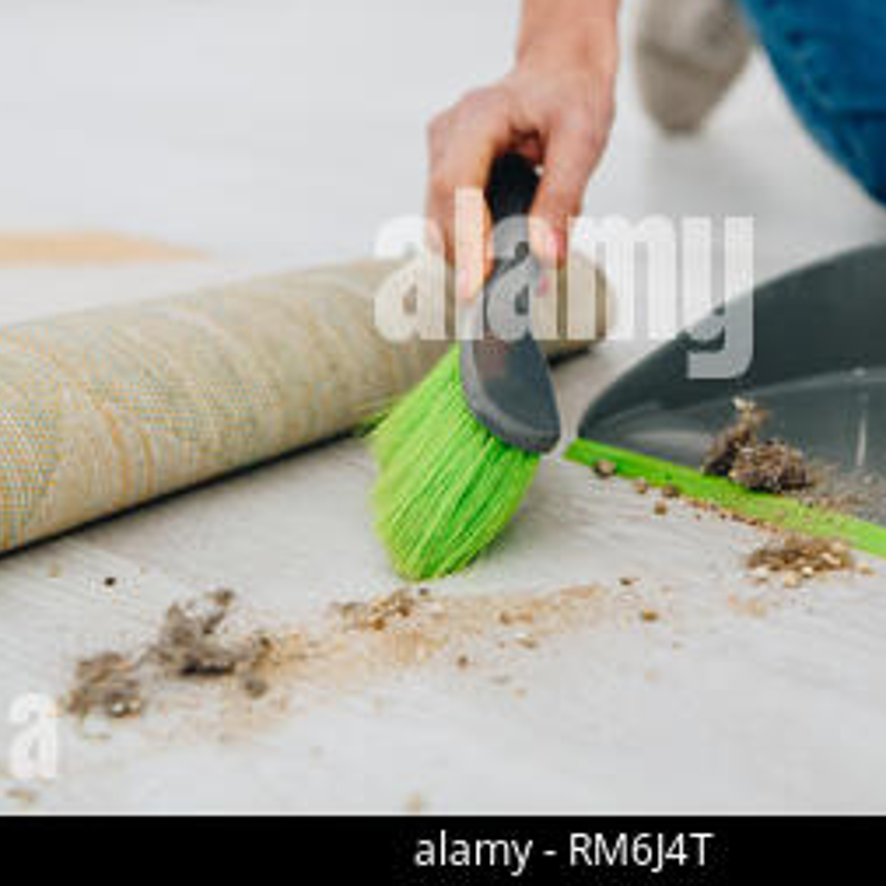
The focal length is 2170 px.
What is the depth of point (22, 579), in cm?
76.6
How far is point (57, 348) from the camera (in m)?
0.818
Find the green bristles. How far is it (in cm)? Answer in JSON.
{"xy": [443, 478], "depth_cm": 75.9}
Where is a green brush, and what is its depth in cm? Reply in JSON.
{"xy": [471, 411], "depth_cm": 75.4}
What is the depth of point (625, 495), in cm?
83.2
